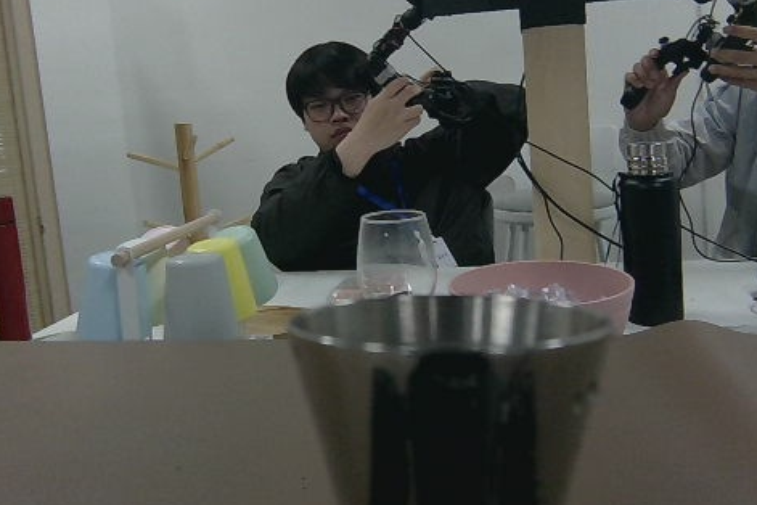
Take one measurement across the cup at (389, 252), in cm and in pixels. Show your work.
Physical size ≈ 7.1 cm
Edge pixels: (356, 254), (432, 251)
Size in the image = √((432 − 356)² + (254 − 251)²) = 76 px
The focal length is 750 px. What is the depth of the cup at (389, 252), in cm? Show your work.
Distance = focal length × physical size ÷ size in the image = 750 × 7.1 ÷ 76 = 70.1 cm
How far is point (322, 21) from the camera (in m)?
2.508
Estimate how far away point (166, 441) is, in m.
0.471
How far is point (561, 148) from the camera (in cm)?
116.5
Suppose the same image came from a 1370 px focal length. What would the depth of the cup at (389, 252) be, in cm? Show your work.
Distance = focal length × physical size ÷ size in the image = 1370 × 7.1 ÷ 76 = 128.0 cm
